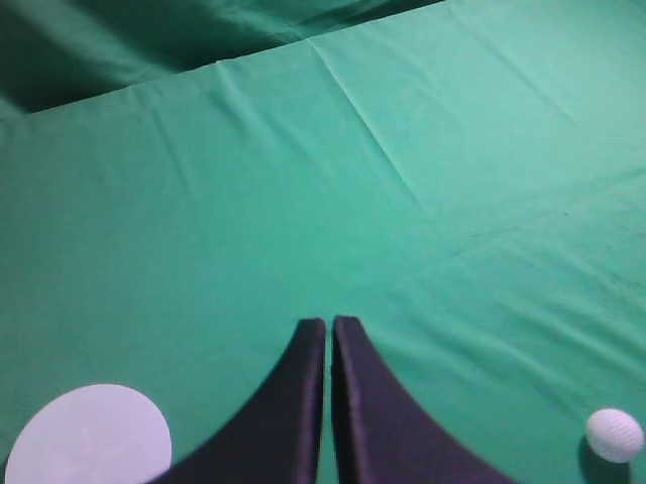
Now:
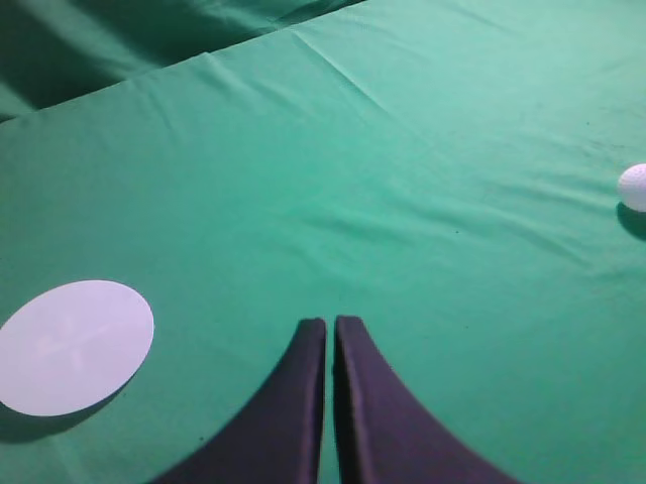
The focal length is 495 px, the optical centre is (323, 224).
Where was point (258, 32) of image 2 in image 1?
[277, 39]
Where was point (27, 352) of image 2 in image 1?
[44, 471]
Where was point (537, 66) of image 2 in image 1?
[568, 156]
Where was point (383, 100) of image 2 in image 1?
[408, 174]
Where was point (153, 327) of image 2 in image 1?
[170, 448]
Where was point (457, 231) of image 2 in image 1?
[473, 369]
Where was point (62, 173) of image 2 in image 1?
[60, 219]
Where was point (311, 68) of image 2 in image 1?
[333, 109]
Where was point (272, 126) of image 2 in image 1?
[290, 189]
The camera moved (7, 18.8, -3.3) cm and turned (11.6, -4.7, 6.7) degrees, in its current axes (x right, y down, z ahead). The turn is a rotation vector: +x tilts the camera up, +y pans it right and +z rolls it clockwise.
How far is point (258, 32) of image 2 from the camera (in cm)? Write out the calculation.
Match in image 1: (277, 39)
Lens distortion: small
With the camera's turn undone = (277, 39) rotated by (-11.6, 4.7, -6.7) degrees = (305, 151)
Disparity in y = 151 − 32 = 119 px
Pixels from centre = 151 − 224 = -73 px
Depth = (focal length × move down − pixels from centre × move ahead) ÷ disparity = (495 × 18.8 − (-73) × (-3.3)) ÷ 119 = (9306 − 240.9) ÷ 119 = 9065.1 ÷ 119 = 76.2 cm
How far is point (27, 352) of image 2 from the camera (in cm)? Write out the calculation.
Match in image 1: (44, 471)
Lens distortion: small
With the camera's turn undone = (44, 471) rotated by (-11.6, 4.7, -6.7) degrees = (100, 631)
Disparity in y = 631 − 352 = 279 px
Pixels from centre = 631 − 224 = 407 px
Depth = (focal length × move down − pixels from centre × move ahead) ÷ disparity = (495 × 18.8 − 407 × (-3.3)) ÷ 279 = (9306 − (-1343.1)) ÷ 279 = 10649.1 ÷ 279 = 38.2 cm
